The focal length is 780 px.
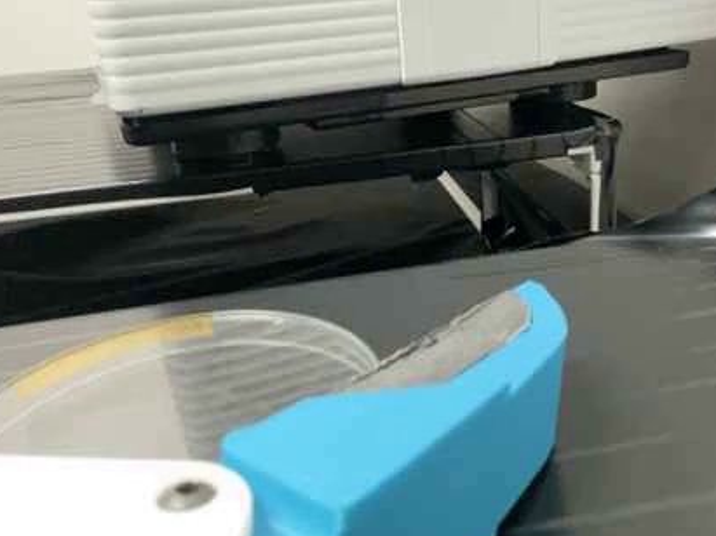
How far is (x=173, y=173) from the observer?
458 mm

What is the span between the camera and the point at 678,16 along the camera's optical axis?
40.8 centimetres

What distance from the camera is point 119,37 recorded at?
353 mm

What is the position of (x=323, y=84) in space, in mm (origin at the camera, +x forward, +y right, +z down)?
(377, -17, -89)

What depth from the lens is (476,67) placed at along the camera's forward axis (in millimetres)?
390

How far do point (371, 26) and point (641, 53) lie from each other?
0.524 feet

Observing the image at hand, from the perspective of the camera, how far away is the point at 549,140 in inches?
17.90

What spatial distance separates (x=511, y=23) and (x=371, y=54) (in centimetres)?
7.4

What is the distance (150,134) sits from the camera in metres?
0.384

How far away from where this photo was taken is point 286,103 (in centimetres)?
38.6

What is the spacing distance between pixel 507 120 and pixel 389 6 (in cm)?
13.5

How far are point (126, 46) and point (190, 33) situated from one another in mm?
28

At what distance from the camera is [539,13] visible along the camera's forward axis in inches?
15.21

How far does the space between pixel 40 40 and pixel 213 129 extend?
0.810 meters

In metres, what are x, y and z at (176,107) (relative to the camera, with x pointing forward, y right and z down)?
(0.368, -0.083, -0.074)

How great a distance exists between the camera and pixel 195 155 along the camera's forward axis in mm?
464

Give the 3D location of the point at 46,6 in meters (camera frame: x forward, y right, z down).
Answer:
(1.068, -0.409, -0.347)

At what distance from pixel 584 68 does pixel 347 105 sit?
0.134 m
